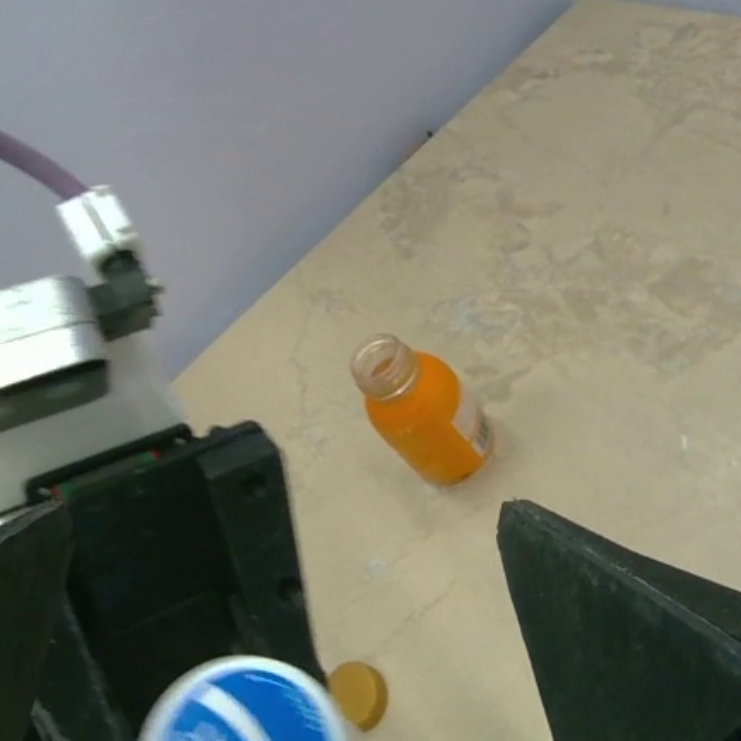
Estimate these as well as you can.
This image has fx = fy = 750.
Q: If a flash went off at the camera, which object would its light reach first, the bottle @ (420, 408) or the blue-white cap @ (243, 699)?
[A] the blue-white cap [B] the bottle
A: A
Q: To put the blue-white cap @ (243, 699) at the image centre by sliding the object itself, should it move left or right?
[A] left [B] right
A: B
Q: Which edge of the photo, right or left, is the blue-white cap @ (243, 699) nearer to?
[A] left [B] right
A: A
